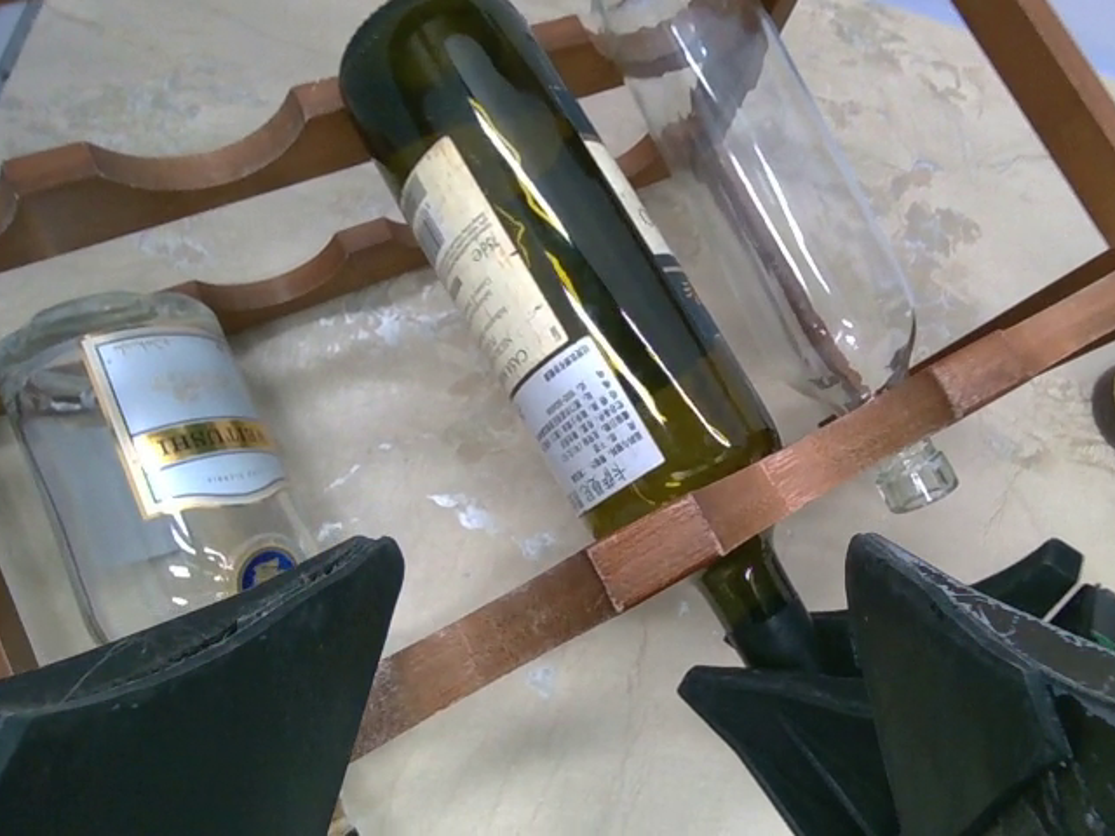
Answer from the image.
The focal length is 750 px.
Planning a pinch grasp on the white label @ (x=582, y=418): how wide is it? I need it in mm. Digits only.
32

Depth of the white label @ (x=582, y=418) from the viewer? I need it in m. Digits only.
0.23

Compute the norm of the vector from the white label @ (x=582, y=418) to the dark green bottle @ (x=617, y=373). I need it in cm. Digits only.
2

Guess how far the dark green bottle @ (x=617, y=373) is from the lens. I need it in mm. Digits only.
230

